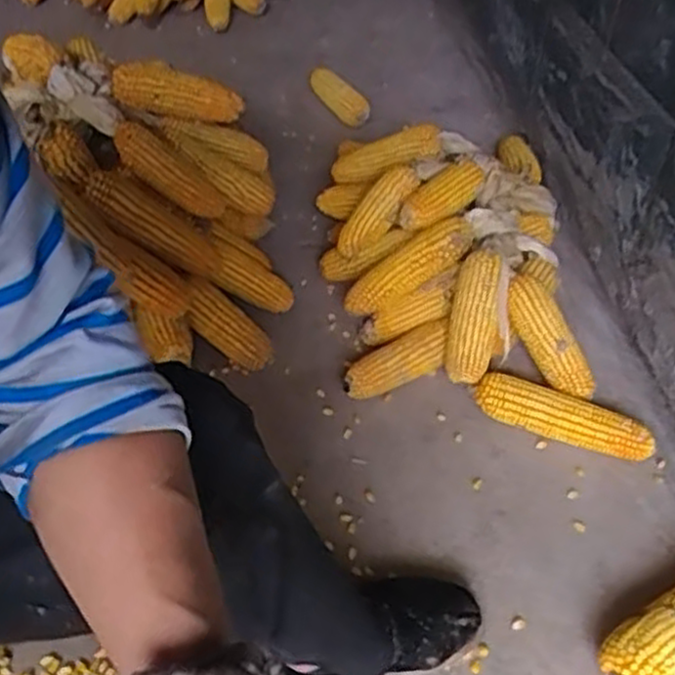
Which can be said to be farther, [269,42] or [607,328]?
[269,42]

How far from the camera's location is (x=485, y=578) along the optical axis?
0.796 meters

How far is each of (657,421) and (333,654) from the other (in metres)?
0.552

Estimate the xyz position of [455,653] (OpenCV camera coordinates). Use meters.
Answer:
(0.109, 0.292, 0.700)

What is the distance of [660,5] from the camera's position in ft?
2.695

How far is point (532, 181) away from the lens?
1.155m

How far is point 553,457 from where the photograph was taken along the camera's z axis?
2.948ft

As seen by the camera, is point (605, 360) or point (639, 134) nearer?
point (639, 134)

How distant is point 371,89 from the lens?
1490 millimetres

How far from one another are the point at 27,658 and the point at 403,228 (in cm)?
68.0

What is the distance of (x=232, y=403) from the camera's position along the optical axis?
39.7cm

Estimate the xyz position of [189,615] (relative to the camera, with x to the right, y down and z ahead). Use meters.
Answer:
(-0.052, 0.099, 0.268)

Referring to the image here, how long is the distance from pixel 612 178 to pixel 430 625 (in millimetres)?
612

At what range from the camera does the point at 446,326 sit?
39.01 inches

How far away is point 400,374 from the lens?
3.121ft

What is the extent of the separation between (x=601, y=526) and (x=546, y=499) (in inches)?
2.51

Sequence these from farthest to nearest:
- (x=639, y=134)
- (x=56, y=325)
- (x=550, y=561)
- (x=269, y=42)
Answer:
(x=269, y=42) → (x=639, y=134) → (x=550, y=561) → (x=56, y=325)

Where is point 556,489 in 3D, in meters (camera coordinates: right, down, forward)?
(0.251, 0.175, 0.869)

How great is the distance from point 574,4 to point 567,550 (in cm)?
71.0

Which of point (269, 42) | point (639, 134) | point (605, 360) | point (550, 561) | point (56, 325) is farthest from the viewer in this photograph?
point (269, 42)

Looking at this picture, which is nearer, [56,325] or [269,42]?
[56,325]

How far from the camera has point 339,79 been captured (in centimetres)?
143.7

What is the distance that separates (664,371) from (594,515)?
214mm
